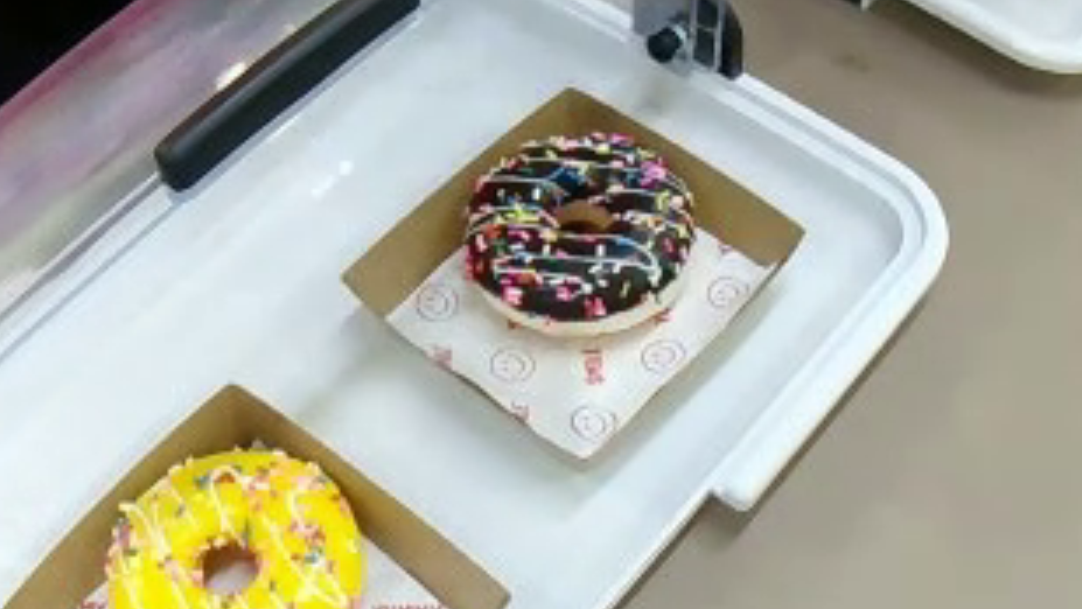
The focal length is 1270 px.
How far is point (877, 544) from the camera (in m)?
0.48
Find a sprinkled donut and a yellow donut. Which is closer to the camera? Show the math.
Sprinkled donut: pixel (583, 222), depth ≈ 49.6 cm
Yellow donut: pixel (264, 509), depth ≈ 44.3 cm
Depths: 44.3 < 49.6
Closer to the camera: yellow donut
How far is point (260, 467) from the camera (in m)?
0.46
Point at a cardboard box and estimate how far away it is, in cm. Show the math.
Pixel: (418, 257)
Edges: (460, 376), (685, 150)
Size in pixels = sqrt((685 - 460)^2 + (376 - 150)^2) = 319 px
Real size ≈ 13.7 cm
Depth = focal length * real size / size in pixels = 1270 * 13.7 / 319 = 54.5 cm
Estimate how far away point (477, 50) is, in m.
0.60
